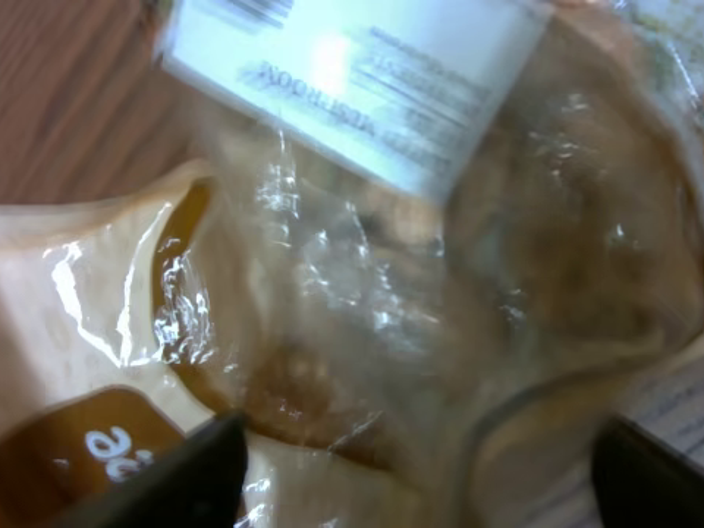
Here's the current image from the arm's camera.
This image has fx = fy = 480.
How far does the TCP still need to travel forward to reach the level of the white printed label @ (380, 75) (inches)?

2.5 inches

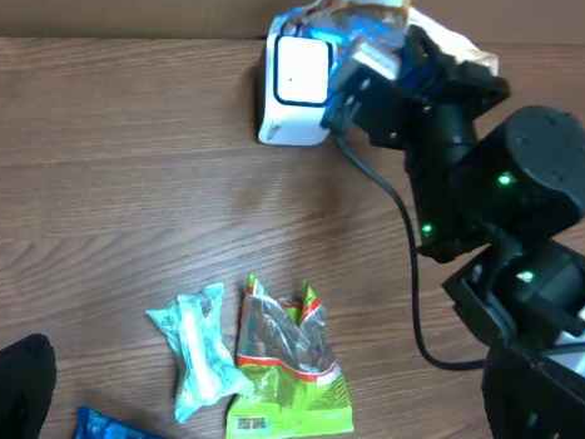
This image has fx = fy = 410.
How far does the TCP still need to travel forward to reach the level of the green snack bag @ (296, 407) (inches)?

8.8 inches

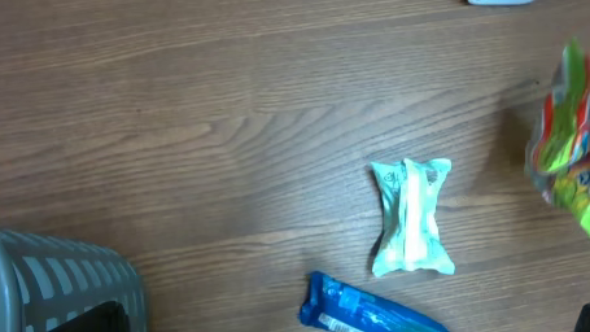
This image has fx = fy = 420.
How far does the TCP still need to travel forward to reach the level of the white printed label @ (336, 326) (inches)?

9.0 inches

